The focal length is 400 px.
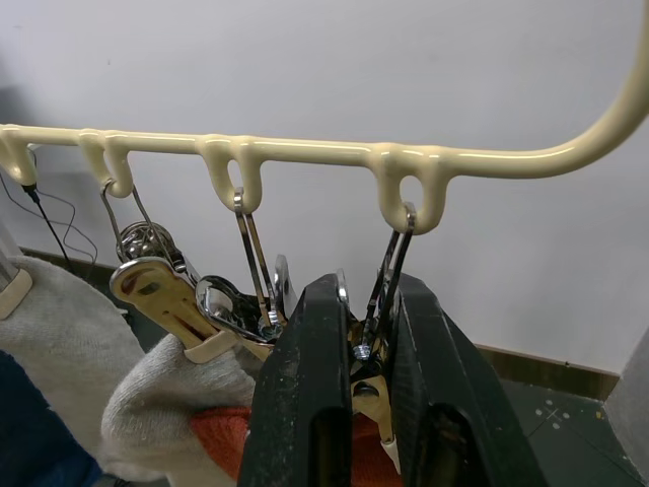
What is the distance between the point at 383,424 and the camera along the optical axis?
96 millimetres

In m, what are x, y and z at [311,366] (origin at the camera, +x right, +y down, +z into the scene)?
(-0.002, 0.021, 0.065)

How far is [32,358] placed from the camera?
0.19 metres

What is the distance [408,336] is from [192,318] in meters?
0.07

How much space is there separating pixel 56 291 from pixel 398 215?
19.5 cm

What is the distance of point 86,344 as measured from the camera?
202 mm

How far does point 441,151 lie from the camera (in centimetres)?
7.7

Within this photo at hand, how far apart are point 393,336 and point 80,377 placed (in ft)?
0.64

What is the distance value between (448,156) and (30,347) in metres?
0.21

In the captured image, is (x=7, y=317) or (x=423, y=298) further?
(x=7, y=317)

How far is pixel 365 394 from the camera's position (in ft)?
0.29

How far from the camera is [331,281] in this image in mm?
84

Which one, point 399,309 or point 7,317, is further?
point 7,317

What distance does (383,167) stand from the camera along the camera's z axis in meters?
0.08

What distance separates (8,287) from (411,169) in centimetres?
20.7

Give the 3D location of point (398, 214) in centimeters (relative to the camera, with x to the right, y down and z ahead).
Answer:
(1.6, -0.6, 8.5)

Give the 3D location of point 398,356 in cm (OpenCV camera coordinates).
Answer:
(1.4, 2.3, 7.7)

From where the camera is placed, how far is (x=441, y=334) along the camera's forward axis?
7.2 cm

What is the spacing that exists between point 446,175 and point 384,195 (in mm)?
13

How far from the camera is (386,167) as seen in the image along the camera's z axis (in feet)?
0.27
